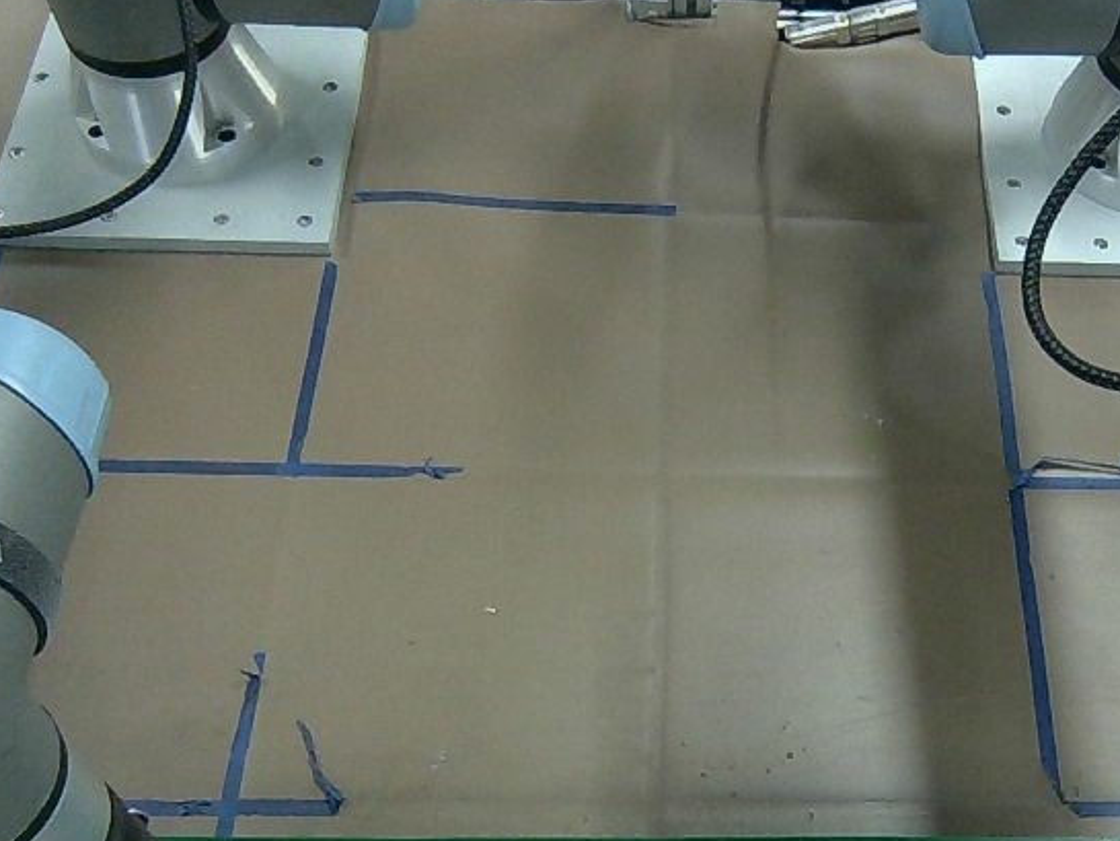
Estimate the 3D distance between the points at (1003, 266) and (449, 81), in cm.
47.4
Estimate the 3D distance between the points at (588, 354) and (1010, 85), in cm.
42.9
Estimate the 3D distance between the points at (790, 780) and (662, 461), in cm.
24.6
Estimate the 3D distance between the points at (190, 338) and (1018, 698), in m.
0.628
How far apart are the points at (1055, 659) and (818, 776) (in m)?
0.173
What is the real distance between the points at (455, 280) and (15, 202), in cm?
33.1
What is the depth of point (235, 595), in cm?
91.3
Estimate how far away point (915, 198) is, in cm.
110.5
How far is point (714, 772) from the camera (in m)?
0.867
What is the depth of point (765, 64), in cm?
115.5
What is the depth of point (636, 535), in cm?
94.8
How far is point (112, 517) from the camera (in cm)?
94.0
